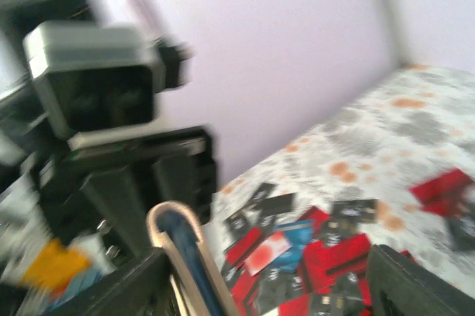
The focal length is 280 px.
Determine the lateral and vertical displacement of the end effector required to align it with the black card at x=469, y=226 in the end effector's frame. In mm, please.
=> The gripper should go 275 mm to the right and 179 mm down.
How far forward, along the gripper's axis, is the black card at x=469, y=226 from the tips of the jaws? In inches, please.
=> Roughly 10 in.
